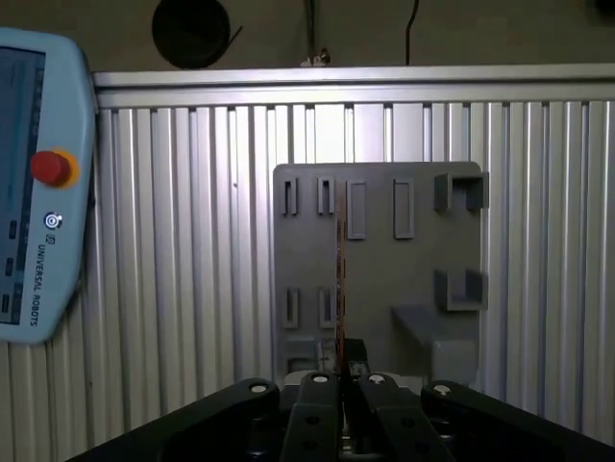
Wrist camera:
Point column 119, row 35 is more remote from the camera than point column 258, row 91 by 82.7cm.
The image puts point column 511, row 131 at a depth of 37.9cm.
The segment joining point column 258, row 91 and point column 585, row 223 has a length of 35.7cm.
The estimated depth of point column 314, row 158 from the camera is 38.3cm.
